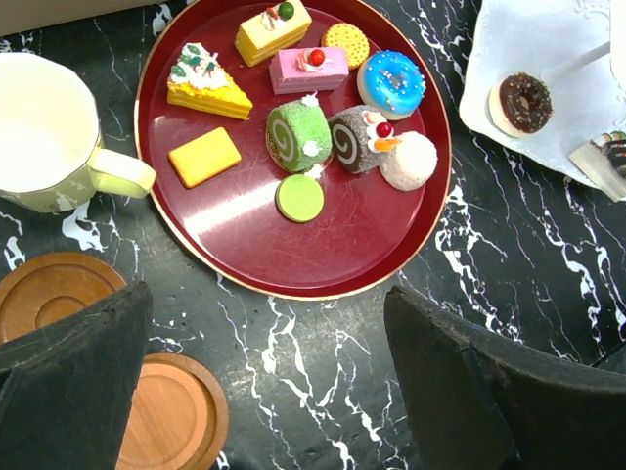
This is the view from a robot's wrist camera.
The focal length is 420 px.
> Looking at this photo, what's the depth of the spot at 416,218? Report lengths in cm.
43.8
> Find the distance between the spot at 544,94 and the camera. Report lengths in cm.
48.6
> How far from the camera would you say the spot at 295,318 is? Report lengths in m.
0.385
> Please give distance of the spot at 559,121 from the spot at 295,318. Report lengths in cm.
38.9
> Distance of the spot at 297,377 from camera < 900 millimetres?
yep
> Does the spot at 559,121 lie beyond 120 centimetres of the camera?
nope
